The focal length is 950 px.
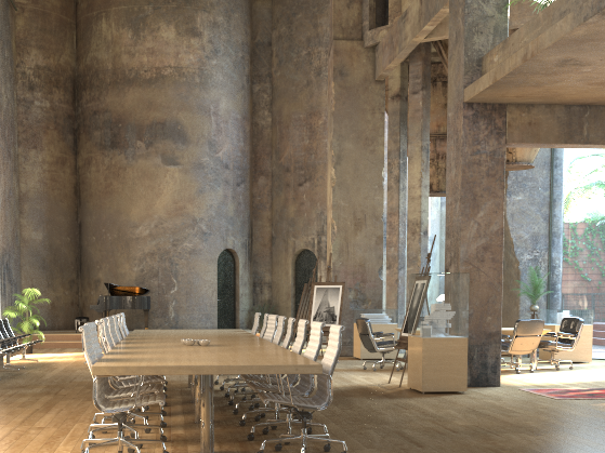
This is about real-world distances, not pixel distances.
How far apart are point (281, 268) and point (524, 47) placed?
17111 mm

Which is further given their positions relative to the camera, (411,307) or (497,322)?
(411,307)

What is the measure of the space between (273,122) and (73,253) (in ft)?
22.7

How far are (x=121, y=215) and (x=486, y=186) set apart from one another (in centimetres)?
1482

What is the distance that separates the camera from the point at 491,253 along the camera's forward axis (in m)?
13.3

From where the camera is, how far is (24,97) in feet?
85.5

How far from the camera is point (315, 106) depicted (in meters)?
27.3

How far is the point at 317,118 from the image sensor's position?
27215mm

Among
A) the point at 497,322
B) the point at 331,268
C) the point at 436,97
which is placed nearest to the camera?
the point at 497,322

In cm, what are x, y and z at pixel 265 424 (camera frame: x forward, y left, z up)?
(806, 31, -170)

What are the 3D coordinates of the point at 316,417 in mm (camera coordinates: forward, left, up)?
(9600, -149, -1951)

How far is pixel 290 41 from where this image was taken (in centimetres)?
2791

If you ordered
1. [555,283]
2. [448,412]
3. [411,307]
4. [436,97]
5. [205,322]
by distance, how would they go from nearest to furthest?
1. [448,412]
2. [436,97]
3. [205,322]
4. [555,283]
5. [411,307]

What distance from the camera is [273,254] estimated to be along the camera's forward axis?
28.2 meters

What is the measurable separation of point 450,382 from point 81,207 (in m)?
17.4

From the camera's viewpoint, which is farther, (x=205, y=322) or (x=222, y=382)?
(x=205, y=322)

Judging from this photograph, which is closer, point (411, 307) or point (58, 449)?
point (58, 449)

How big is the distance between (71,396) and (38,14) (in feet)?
56.9

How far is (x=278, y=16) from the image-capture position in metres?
28.4

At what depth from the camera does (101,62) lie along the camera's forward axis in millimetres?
26729

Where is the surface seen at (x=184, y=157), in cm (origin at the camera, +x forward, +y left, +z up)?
(2626, 320, 184)

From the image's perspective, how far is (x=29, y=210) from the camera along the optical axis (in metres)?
25.9

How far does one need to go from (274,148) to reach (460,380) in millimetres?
16988
